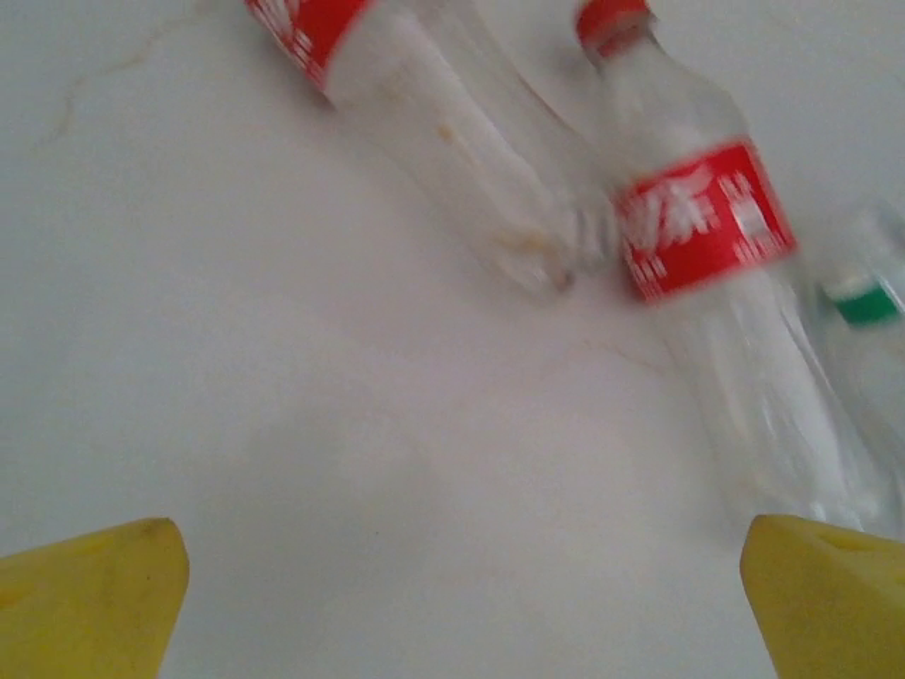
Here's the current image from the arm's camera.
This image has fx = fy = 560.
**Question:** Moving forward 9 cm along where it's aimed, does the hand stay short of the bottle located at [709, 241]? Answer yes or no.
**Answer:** yes

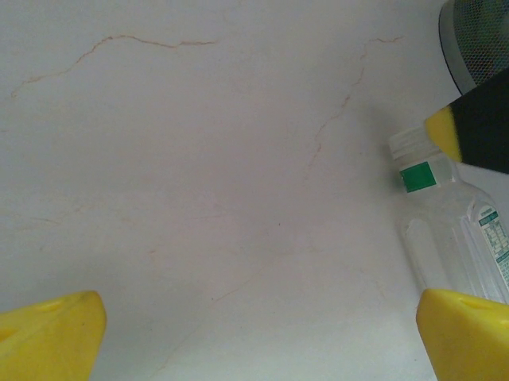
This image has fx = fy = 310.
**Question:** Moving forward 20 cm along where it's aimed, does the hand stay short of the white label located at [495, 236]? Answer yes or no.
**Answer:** no

